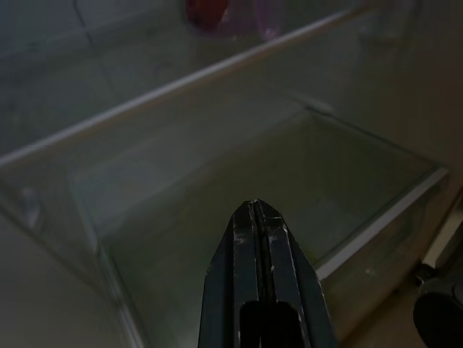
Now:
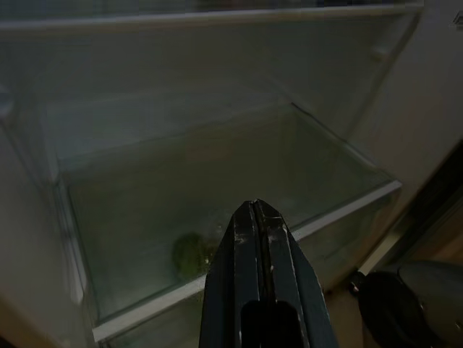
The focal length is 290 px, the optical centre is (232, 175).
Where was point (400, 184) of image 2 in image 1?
[447, 170]
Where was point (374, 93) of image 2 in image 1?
[392, 80]
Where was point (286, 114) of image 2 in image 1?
[304, 120]
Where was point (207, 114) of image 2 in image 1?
[225, 143]
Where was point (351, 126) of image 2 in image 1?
[375, 119]
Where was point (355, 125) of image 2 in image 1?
[380, 117]
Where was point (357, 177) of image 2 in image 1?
[396, 170]
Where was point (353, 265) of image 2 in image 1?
[416, 259]
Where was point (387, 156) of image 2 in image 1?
[424, 143]
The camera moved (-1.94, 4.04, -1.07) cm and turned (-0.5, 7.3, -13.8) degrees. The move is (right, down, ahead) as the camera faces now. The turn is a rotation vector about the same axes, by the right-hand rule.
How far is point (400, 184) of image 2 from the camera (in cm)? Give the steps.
Same point in image 1: (447, 170)
Lens distortion: small
With the camera's turn undone = (447, 170) rotated by (0.5, -7.3, 13.8) degrees = (390, 211)
Shift in y = 211 - 184 = 27 px
Pixels from centre = 211 - 175 = 36 px
Depth = (focal length * move down - pixels from centre * move ahead) / shift = (290 * 4.04 - 36 * (-1.07)) / 27 = (1171.6 - (-38.52)) / 27 = 1210.12 / 27 = 44.8 cm
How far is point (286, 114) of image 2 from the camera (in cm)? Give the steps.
Same point in image 1: (304, 120)
Lens distortion: small
With the camera's turn undone = (304, 120) rotated by (0.5, -7.3, 13.8) degrees = (277, 133)
Shift in y = 133 - 114 = 19 px
Pixels from centre = 133 - 175 = -42 px
Depth = (focal length * move down - pixels from centre * move ahead) / shift = (290 * 4.04 - (-42) * (-1.07)) / 19 = (1171.6 - 44.94) / 19 = 1126.66 / 19 = 59.3 cm
